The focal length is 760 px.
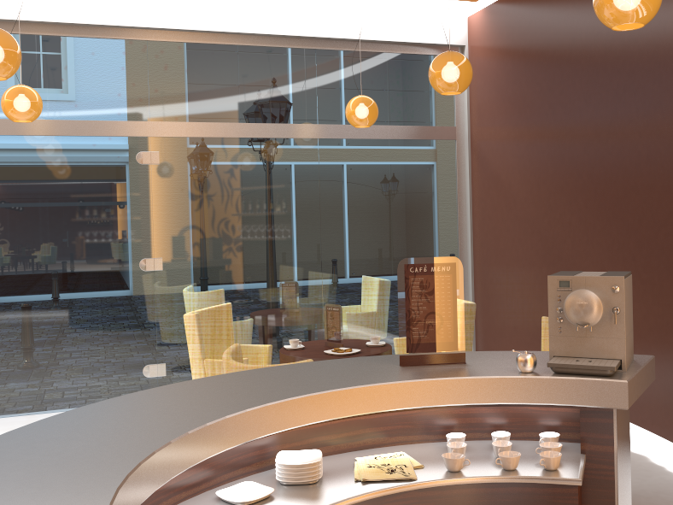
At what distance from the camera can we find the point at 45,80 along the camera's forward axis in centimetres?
686

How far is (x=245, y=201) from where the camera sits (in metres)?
7.43

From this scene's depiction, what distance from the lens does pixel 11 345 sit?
685cm

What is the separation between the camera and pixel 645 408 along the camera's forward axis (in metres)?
5.42

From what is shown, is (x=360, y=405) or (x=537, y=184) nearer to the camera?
(x=360, y=405)

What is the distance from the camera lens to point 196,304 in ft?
24.0

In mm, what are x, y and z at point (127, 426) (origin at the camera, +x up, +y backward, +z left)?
(-491, -2170, 588)

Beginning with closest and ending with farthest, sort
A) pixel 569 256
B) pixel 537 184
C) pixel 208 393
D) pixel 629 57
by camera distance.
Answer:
pixel 208 393, pixel 629 57, pixel 569 256, pixel 537 184

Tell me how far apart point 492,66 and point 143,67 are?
11.2 ft

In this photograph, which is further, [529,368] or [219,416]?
[529,368]

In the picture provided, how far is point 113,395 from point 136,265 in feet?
3.99

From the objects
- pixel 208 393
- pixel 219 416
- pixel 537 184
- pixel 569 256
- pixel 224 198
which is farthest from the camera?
pixel 224 198

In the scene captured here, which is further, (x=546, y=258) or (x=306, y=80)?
(x=306, y=80)

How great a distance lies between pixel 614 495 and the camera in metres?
2.63

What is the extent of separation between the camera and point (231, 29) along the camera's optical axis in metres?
7.24

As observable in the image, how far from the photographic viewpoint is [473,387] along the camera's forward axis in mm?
2677

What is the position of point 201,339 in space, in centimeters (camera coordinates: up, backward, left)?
(-64, -562, 99)

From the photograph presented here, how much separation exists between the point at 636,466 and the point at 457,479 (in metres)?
3.01

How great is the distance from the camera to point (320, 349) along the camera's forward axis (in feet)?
19.3

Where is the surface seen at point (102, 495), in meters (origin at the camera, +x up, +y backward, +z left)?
(-0.51, -1.63, 0.49)

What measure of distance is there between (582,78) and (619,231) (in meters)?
1.33

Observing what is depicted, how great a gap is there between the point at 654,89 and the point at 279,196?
146 inches

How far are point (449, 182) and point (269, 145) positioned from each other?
78.5 inches
